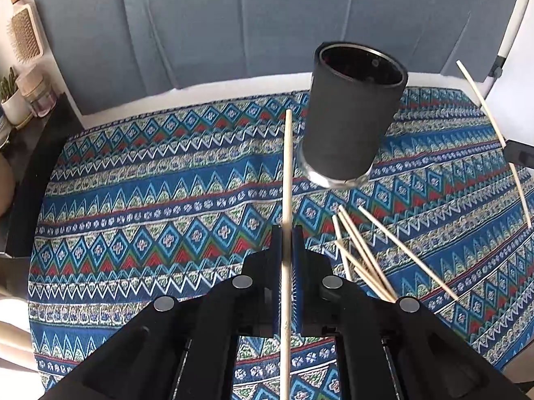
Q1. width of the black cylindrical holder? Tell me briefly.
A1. About 9.9 cm, judging by the image.

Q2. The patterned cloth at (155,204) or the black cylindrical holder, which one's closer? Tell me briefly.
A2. The black cylindrical holder.

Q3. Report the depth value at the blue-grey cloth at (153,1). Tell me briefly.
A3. Maybe 30.2 cm.

